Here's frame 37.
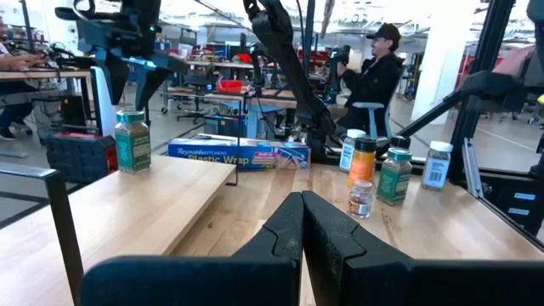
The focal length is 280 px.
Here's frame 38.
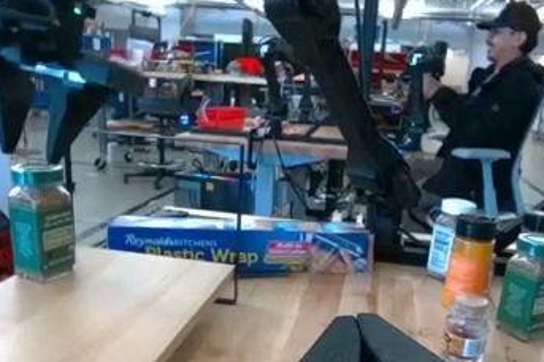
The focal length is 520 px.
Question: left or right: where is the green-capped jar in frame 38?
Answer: left

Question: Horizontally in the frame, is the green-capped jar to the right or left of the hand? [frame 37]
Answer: left

